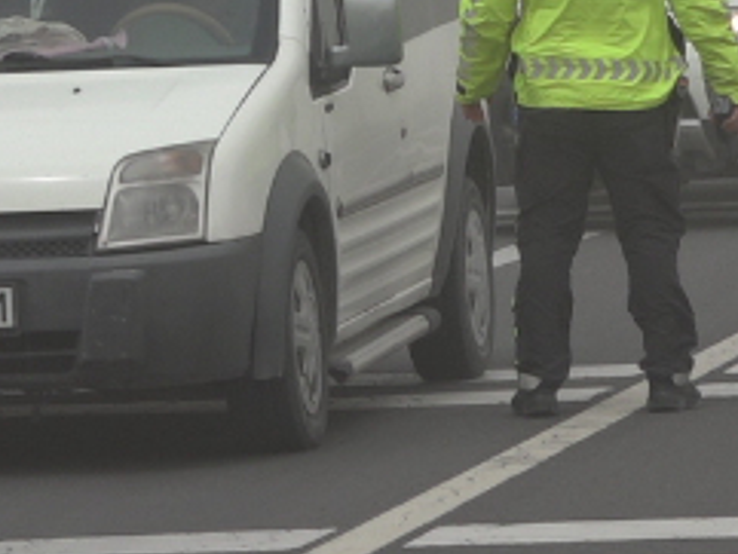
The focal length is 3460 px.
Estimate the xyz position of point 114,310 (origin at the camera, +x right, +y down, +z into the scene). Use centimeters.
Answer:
(-67, 9, 919)

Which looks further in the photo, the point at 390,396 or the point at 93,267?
the point at 390,396

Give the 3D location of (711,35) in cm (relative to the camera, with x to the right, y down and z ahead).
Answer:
(101, -72, 1019)

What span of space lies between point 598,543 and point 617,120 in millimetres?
2526

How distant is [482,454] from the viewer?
378 inches

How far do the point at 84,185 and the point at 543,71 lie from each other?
1737 millimetres

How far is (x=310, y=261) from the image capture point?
32.4 ft

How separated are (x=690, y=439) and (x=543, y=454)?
1.52ft

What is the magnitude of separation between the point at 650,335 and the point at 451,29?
1.80 m

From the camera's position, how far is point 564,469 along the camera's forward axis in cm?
929

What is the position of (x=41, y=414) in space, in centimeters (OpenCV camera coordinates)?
(-103, 43, 1088)

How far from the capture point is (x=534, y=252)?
1047cm

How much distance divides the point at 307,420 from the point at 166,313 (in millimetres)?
686

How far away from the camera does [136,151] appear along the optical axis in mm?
9335

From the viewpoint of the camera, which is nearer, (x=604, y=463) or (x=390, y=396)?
(x=604, y=463)

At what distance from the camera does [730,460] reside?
30.6 feet

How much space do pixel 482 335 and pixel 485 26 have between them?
165cm

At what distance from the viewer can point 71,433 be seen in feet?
34.2

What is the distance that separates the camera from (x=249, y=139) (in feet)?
31.1

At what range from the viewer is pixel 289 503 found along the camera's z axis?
29.1ft
